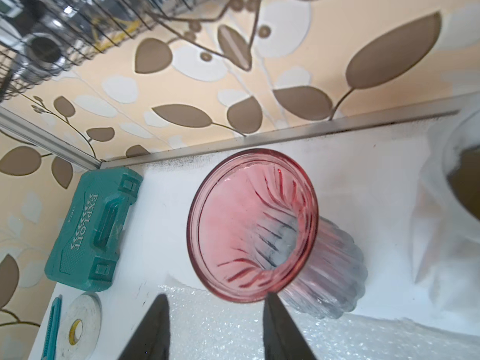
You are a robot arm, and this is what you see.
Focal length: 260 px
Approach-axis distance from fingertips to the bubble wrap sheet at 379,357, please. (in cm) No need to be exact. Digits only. 9
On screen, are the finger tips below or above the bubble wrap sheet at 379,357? above
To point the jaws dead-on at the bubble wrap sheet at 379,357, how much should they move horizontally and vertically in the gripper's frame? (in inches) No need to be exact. 7 right; 8 down
